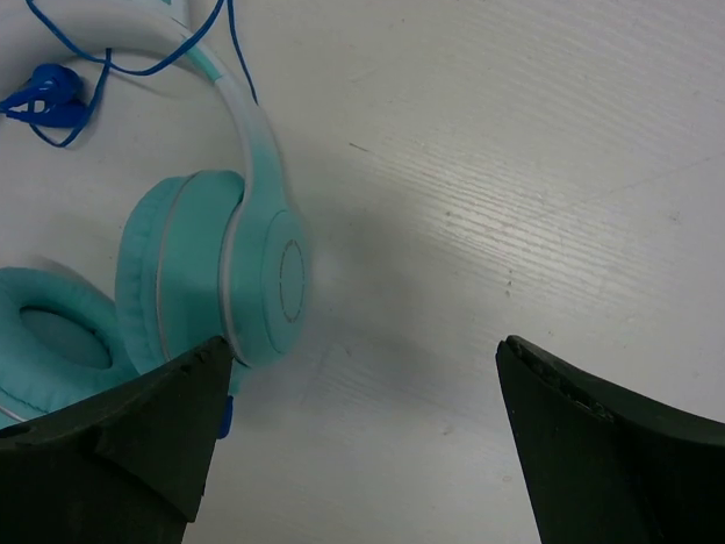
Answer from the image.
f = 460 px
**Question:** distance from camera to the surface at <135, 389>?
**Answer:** Approximately 9.8 cm.

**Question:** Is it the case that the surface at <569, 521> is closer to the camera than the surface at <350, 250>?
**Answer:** Yes.

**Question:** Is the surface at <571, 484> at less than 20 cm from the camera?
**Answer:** Yes.

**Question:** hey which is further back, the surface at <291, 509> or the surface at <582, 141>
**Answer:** The surface at <291, 509>.

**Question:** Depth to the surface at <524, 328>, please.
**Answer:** Approximately 21.8 cm.

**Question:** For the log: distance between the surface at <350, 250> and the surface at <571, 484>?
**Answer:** Approximately 14.5 cm.

